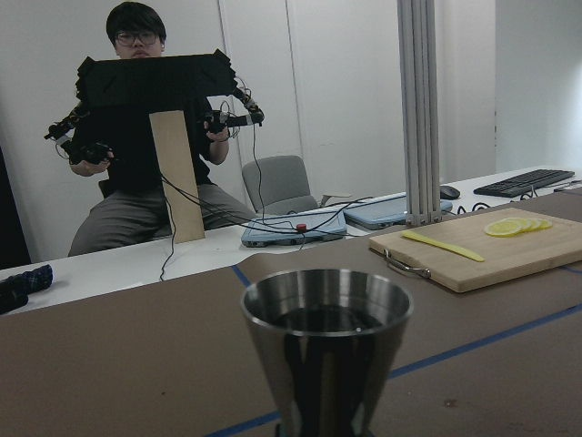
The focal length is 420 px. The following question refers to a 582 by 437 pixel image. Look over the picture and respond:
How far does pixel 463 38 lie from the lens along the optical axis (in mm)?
2573

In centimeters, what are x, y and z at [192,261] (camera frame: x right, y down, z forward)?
(-26.4, 10.9, 112.6)

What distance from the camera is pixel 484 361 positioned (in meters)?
0.404

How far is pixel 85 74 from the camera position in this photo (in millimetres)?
1140

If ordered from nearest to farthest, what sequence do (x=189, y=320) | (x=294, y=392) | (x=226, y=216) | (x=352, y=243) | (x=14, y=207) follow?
(x=294, y=392)
(x=189, y=320)
(x=352, y=243)
(x=226, y=216)
(x=14, y=207)

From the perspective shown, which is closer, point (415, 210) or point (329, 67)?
point (415, 210)

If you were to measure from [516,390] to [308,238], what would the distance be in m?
0.807

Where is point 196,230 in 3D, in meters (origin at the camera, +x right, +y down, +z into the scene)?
(-0.296, 0.031, 1.322)

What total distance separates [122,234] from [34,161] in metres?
1.226

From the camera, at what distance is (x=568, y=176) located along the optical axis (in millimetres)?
1566

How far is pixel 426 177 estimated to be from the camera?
814 millimetres

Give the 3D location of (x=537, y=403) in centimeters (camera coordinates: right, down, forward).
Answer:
(20.0, 14.9, 34.2)

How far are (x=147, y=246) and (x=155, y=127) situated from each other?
1.205 ft

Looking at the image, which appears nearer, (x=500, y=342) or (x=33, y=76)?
(x=500, y=342)

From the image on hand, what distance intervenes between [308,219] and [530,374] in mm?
938

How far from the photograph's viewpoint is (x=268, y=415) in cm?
36.6

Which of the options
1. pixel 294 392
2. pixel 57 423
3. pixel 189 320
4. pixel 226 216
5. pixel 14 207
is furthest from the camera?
pixel 14 207

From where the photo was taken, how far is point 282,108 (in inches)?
107.03

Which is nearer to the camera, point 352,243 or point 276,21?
point 352,243

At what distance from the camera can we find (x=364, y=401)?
13.1 centimetres

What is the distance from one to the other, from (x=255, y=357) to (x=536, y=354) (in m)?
0.280

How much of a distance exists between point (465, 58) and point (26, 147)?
8.419 ft

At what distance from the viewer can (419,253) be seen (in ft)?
2.134
